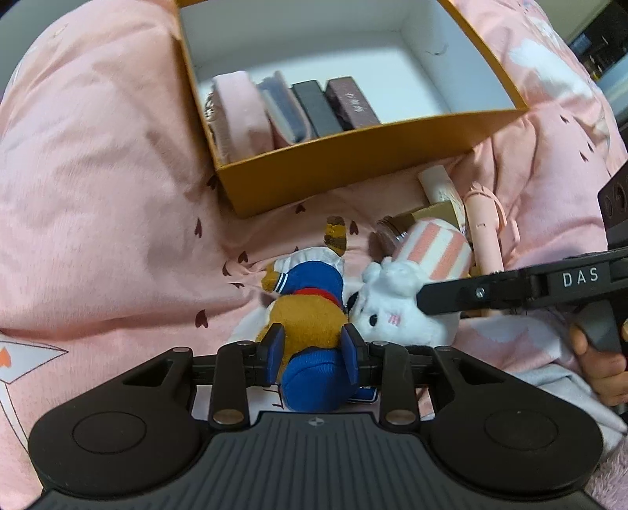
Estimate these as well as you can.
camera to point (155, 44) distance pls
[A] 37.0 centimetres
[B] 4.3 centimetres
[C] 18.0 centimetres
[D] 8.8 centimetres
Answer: [C] 18.0 centimetres
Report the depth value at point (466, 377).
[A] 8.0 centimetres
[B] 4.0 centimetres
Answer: [A] 8.0 centimetres
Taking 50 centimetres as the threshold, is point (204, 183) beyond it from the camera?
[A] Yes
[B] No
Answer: [B] No
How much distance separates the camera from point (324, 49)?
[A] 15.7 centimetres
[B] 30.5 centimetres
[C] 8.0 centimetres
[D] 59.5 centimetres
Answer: [B] 30.5 centimetres
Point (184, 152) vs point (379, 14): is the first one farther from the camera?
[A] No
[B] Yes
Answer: [A] No
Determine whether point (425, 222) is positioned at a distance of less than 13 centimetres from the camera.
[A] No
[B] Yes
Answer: [A] No
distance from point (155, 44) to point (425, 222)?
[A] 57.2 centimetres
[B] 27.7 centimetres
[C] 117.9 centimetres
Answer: [B] 27.7 centimetres
